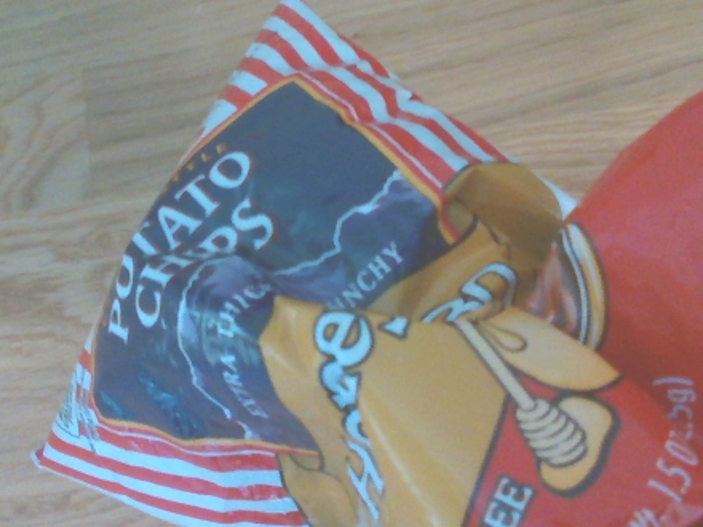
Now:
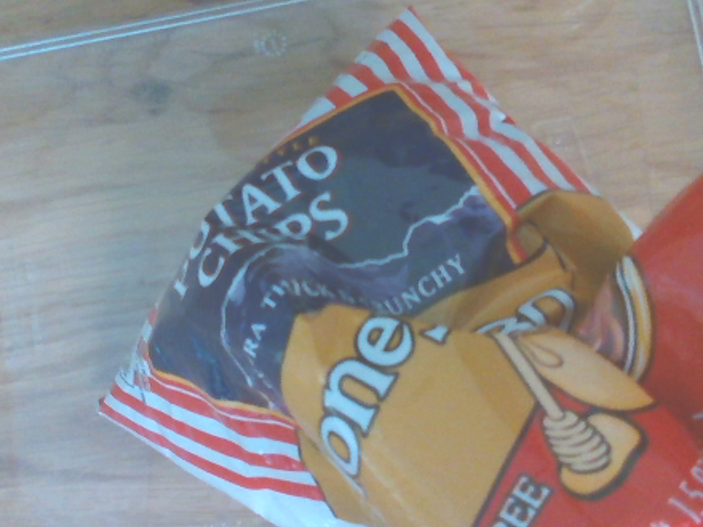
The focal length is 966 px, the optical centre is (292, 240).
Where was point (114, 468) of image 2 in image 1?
out of view
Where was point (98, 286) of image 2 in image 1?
out of view
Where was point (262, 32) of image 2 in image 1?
out of view
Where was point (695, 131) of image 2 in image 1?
out of view
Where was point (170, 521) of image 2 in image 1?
out of view
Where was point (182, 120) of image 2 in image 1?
out of view
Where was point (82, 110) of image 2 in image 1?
out of view
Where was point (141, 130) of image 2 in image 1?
out of view
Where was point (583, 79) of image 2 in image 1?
out of view
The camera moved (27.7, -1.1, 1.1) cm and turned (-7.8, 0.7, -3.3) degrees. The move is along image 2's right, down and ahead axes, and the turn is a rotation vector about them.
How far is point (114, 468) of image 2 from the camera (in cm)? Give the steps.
Match in image 1: out of view, so can't triangulate
Depth by eye ≈ 27.6 cm
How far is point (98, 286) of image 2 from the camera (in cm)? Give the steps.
Match in image 1: out of view, so can't triangulate
Depth by eye ≈ 28.3 cm
